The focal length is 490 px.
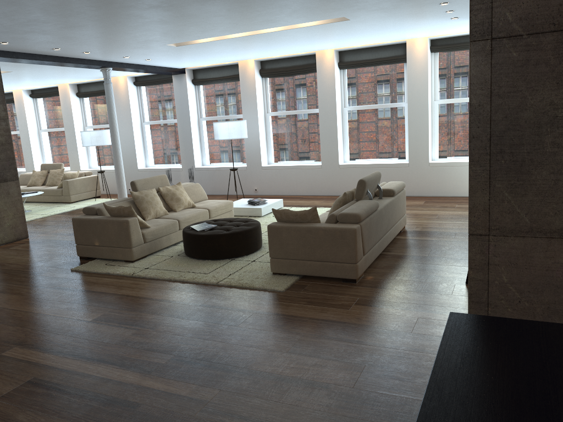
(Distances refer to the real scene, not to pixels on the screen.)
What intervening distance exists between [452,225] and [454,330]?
5804 millimetres

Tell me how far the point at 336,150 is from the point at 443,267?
5335 mm

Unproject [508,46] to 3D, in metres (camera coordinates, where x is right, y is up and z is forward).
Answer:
(1.12, 0.81, 2.40)

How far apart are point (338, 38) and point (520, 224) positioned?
658 centimetres

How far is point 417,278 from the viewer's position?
5017 millimetres

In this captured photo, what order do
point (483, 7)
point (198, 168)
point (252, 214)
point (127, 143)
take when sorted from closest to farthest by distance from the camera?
point (483, 7), point (252, 214), point (198, 168), point (127, 143)

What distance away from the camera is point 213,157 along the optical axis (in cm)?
1198

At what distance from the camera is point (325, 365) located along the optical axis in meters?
3.41

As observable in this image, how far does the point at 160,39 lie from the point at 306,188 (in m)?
4.63

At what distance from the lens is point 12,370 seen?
3.64 metres

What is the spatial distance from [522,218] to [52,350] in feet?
11.7

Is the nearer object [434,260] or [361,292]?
[361,292]

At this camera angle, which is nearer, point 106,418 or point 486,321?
point 486,321

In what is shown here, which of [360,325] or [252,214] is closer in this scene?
[360,325]

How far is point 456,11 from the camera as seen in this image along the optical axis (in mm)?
6738

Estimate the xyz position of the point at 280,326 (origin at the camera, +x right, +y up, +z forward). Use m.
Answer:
(-0.01, -0.97, 4.10)

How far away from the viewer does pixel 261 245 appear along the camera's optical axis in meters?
6.51

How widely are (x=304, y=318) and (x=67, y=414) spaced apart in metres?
1.96

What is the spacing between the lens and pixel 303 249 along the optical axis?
203 inches

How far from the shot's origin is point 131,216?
630 centimetres

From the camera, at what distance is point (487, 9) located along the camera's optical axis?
2.41 meters

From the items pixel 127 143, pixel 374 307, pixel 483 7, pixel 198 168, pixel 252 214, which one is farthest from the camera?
pixel 127 143

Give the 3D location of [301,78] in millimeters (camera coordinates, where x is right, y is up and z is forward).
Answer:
(439, 2891, 10661)
